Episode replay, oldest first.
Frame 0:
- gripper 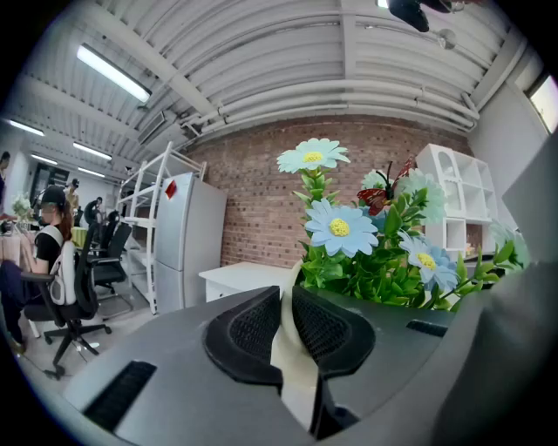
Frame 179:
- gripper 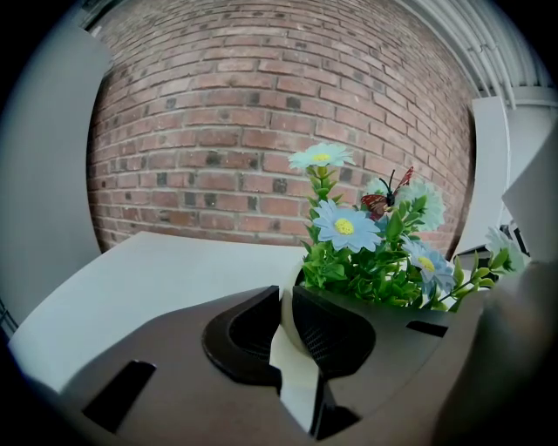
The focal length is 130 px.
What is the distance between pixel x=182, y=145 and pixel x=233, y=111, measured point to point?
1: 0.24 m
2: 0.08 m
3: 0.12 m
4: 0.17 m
4
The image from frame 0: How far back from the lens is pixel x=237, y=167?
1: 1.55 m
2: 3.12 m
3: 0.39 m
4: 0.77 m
1
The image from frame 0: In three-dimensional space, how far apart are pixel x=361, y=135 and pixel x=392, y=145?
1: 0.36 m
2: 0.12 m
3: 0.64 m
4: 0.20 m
1
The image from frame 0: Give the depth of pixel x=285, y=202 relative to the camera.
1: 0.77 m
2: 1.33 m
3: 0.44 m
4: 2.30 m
2
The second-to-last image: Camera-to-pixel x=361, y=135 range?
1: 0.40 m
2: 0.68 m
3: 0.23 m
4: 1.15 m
4
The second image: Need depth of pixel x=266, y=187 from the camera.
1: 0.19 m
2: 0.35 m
2
